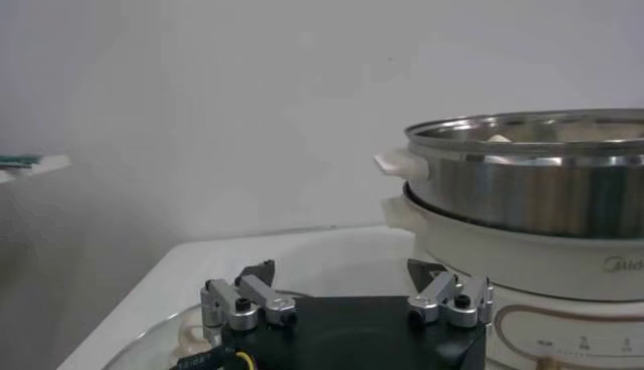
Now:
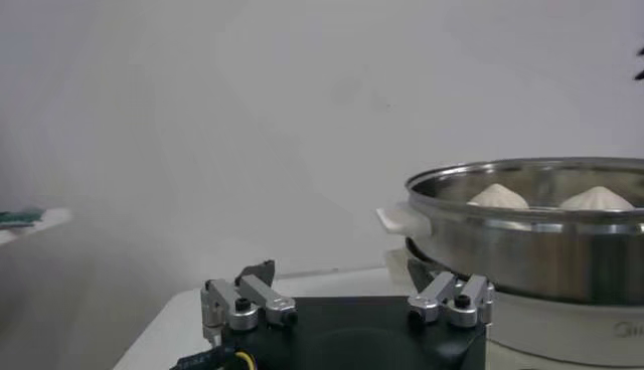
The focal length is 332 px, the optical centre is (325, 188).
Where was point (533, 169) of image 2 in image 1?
[536, 123]
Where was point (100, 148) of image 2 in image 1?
[95, 97]
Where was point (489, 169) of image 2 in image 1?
[491, 122]
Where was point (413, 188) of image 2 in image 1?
[413, 134]
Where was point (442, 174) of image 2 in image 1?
[443, 126]
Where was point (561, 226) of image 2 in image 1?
[561, 160]
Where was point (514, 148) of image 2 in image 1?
[519, 107]
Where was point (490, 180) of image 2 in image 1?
[492, 132]
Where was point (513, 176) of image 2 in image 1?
[515, 129]
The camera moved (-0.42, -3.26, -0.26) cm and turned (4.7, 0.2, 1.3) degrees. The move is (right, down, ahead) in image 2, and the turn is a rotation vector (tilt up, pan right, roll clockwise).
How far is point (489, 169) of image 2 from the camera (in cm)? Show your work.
In image 1: (491, 122)
Lens distortion: small
Corrected for the turn = (491, 122) rotated by (-4.7, -0.2, -1.3) degrees = (486, 146)
Shift in y = 146 - 169 = -23 px
Pixels from centre = 146 - 188 = -42 px
Depth = (focal length × move down - pixels from centre × move ahead) / shift = (332 × (-3.26) - (-42) × (-0.26)) / (-23) = (-1082.32 - 10.92) / (-23) = -1093.24 / (-23) = 47.5 cm
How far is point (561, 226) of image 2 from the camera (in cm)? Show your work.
In image 1: (561, 160)
Lens distortion: small
Corrected for the turn = (561, 160) rotated by (-4.7, -0.2, -1.3) degrees = (558, 182)
Shift in y = 182 - 226 = -44 px
Pixels from centre = 182 - 188 = -6 px
Depth = (focal length × move down - pixels from centre × move ahead) / shift = (332 × (-3.26) - (-6) × (-0.26)) / (-44) = (-1082.32 - 1.56) / (-44) = -1083.88 / (-44) = 24.6 cm
